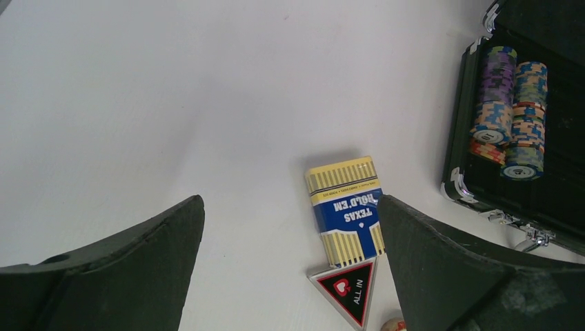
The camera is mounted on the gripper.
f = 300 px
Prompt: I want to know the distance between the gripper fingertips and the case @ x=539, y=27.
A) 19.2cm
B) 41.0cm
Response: B

